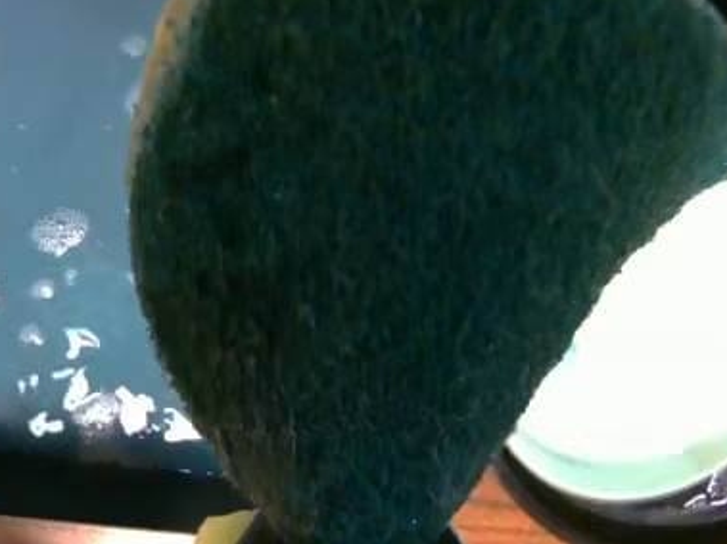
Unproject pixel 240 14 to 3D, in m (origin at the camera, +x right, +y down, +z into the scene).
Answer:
(-0.013, -0.028, 0.066)

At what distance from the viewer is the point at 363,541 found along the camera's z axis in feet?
0.22

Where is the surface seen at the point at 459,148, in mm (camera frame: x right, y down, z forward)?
(10, -13, 67)

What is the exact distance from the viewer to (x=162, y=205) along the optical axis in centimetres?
6.8

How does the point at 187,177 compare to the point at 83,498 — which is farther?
the point at 83,498

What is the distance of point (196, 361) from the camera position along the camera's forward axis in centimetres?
6.8

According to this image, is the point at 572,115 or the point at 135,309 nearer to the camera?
the point at 572,115

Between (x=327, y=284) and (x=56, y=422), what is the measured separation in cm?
22.5

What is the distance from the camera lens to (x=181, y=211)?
0.221ft

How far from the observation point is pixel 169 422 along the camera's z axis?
26.0 cm

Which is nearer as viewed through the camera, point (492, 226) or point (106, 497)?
point (492, 226)

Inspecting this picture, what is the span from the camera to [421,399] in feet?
0.22

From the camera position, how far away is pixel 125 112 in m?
0.22

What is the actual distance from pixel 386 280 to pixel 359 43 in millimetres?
25

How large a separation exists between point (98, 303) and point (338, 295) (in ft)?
0.66

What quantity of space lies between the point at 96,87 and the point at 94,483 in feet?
0.52

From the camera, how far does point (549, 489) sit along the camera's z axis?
1.021 ft

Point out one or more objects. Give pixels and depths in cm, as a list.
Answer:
- sponge [442,261]: 6.7 cm
